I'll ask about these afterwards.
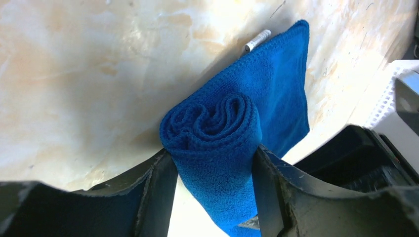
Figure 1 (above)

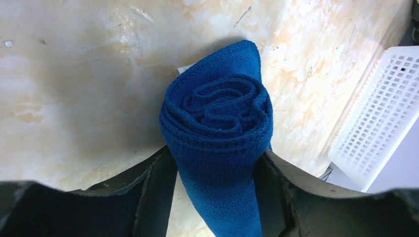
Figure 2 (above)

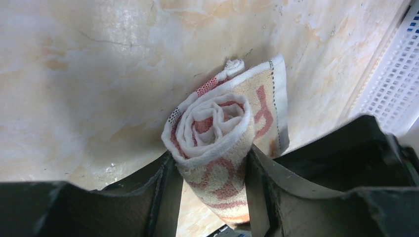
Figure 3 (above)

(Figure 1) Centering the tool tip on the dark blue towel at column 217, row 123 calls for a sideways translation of 3 mm right.
